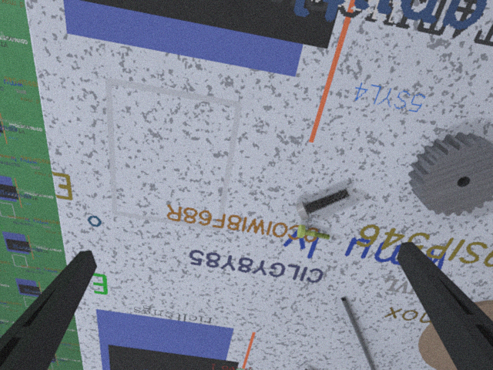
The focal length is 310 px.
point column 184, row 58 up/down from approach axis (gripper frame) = 0.041 m up
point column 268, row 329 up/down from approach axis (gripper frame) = 0.194 m down
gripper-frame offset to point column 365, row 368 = 0.122 m right, 0.253 m down, 0.100 m forward
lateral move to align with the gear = 0.120 m right
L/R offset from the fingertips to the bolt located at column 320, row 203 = 0.051 m right
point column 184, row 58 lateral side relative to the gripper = Left
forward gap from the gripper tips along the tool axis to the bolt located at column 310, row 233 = 0.100 m
